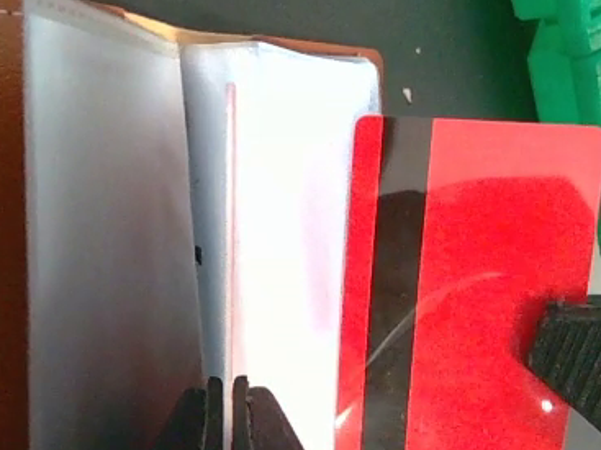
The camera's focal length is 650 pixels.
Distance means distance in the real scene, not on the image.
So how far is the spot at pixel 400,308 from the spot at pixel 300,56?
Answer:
Approx. 0.064 m.
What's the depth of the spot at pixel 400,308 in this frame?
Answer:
Approx. 0.156 m.
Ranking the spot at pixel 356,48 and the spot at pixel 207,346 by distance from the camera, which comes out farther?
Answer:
The spot at pixel 356,48.
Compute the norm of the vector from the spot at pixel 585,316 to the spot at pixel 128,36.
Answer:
Approx. 0.113 m.
